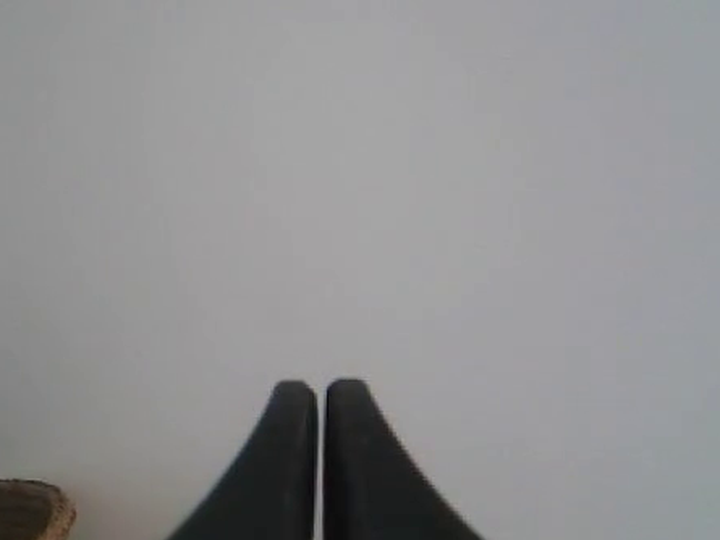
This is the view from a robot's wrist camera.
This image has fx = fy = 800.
- How far does the camera sit from the surface at (448, 356)?
- 628mm.
- What's the distance between the surface at (448, 356) and the surface at (343, 356)?
- 82mm.
- distance camera the surface at (148, 291)
- 610mm.
- Could you check if the surface at (434, 322) is closer to the camera than 400mm? Write 1 for yes and 0 for no.
- 0
- How far does the surface at (292, 128) lie from the point of view of this shot?
- 597mm.
